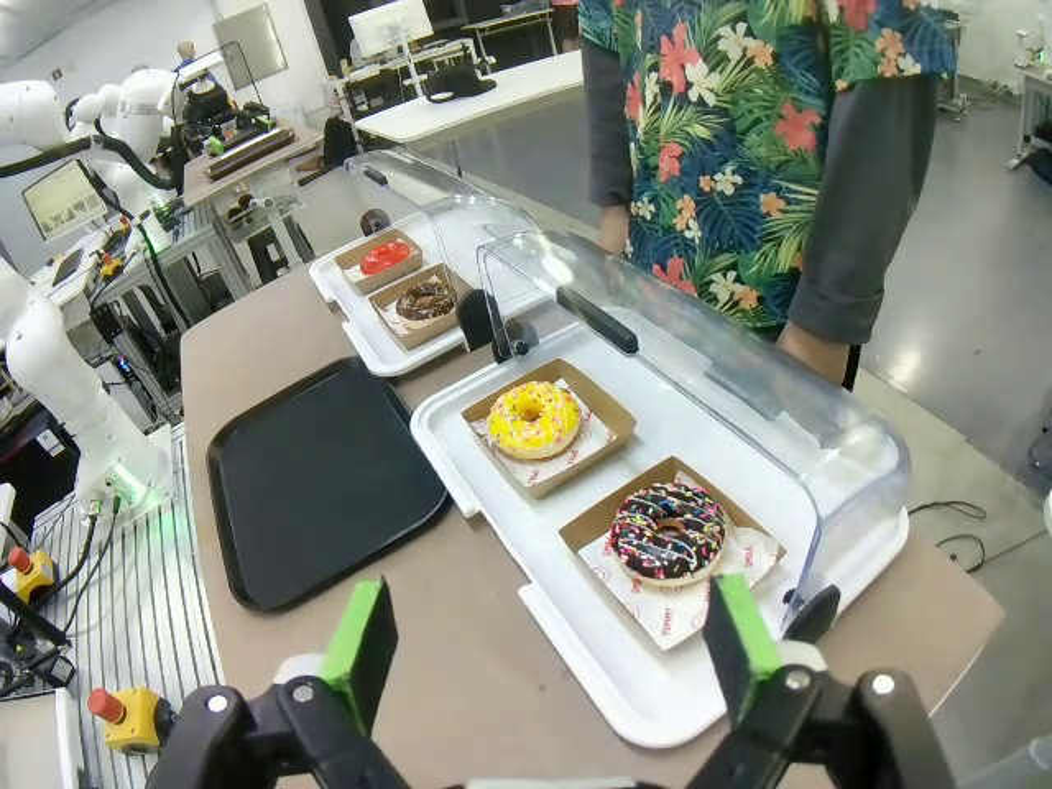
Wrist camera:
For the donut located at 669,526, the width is 8.4 centimeters.
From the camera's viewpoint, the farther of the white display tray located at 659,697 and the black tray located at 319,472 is the black tray.
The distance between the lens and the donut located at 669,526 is 43.6 centimeters.
